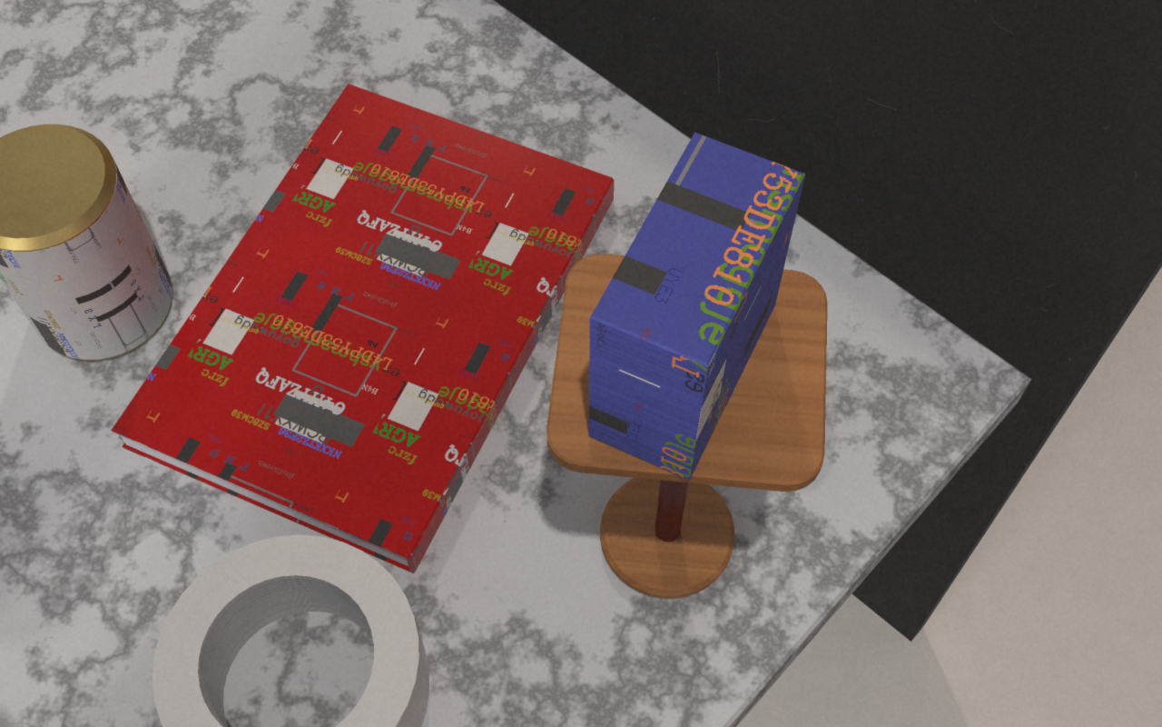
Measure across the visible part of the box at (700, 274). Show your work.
Actual span ≈ 11.7 cm
Endpoints: (616, 447), (758, 156)
Span in the image = √((758 - 616)² + (447 - 156)²) = 324 px
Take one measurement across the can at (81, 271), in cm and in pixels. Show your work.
Actual span ≈ 12.5 cm
Endpoints: (15, 131), (121, 354)
Span in the image = √((121 - 15)² + (354 - 131)²) = 247 px
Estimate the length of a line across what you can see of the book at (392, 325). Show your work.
Actual span ≈ 17.1 cm
Endpoints: (238, 243), (511, 389)
Span in the image = √((511 - 238)² + (389 - 243)²) = 310 px
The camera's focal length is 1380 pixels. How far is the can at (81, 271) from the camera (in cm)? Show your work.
Distance = focal length · actual span / span in the image = 1380 · 12.5 / 247 = 69.8 cm
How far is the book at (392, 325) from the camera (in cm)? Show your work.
Distance = focal length · actual span / span in the image = 1380 · 17.1 / 310 = 76.1 cm
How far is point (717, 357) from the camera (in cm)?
43.9
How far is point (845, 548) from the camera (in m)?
0.673
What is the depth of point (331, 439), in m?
0.681
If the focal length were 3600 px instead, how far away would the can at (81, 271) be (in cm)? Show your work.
Distance = focal length · actual span / span in the image = 3600 · 12.5 / 247 = 182.2 cm
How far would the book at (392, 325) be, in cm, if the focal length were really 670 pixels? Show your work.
Distance = focal length · actual span / span in the image = 670 · 17.1 / 310 = 37.0 cm
